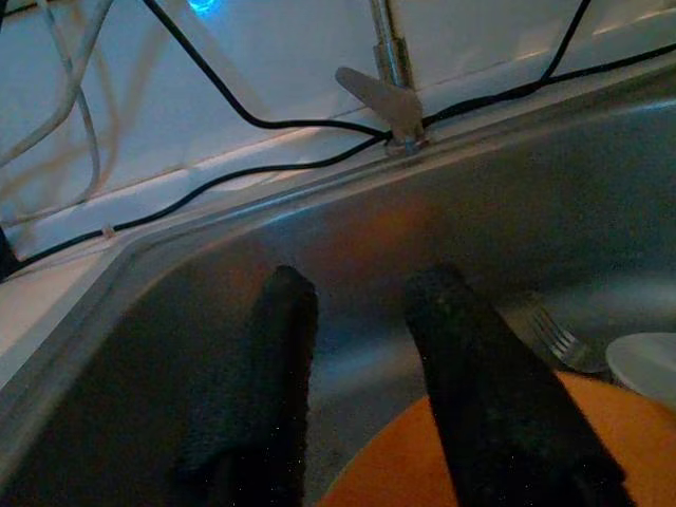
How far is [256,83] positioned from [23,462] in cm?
32.3

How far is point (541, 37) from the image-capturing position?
39.7cm

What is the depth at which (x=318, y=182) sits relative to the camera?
0.360 metres

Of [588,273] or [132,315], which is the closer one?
[132,315]

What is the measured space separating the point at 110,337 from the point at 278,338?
0.219 metres

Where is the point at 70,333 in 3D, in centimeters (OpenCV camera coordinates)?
(-15.6, 5.0, 25.0)

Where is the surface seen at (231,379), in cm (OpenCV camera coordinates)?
(-1.6, 2.0, 6.5)

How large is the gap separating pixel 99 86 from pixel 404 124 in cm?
26.6

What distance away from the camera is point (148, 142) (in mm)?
399

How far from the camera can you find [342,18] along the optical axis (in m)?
0.369

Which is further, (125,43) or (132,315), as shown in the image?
(125,43)

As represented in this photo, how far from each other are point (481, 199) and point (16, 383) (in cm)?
32.6

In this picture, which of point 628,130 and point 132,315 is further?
point 628,130

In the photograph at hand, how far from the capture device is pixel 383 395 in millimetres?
355

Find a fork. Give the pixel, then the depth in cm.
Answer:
(556, 333), 35.1 cm

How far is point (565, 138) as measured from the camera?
32.7cm

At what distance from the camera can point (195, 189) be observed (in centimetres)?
41.2

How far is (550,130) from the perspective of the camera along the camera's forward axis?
32.7cm
